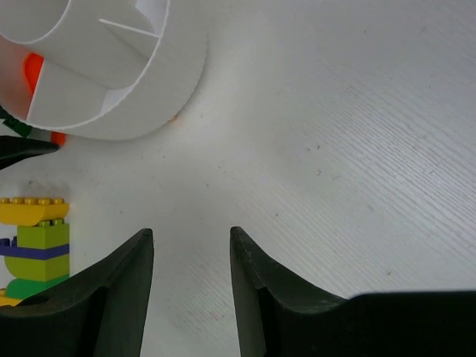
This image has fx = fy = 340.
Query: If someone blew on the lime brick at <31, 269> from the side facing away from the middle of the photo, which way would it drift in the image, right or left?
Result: right
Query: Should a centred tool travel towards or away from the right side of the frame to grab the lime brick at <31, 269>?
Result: away from
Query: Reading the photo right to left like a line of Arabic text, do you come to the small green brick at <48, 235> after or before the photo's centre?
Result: after
